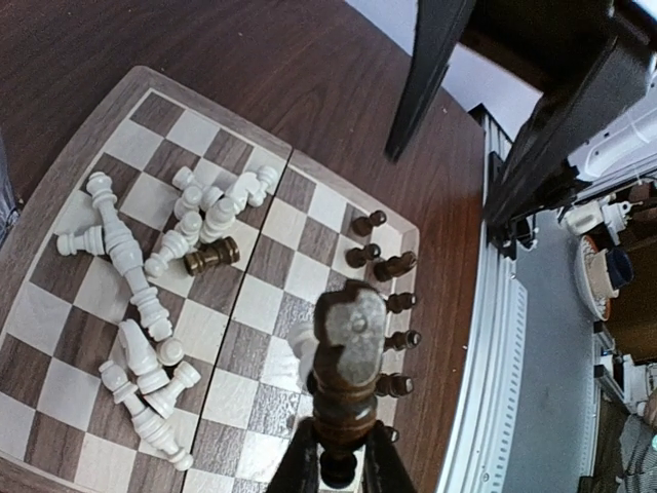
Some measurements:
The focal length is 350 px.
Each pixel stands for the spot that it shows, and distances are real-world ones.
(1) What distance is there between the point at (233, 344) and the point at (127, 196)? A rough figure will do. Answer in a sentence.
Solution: It's about 11cm.
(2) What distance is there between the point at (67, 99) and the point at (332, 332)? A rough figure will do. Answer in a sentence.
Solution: It's about 27cm.
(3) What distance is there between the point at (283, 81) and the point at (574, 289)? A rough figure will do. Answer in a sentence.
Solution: It's about 69cm.
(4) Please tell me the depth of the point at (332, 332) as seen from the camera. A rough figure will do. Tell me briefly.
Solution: Roughly 7cm from the viewpoint.
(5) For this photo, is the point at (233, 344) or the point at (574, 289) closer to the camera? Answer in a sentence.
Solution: It's the point at (233, 344).
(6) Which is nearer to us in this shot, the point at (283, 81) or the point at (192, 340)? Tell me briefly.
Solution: Going with the point at (192, 340).
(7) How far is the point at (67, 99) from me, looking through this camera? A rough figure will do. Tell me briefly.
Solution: Somewhere near 19cm.
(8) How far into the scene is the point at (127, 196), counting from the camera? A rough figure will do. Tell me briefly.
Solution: Close to 18cm.
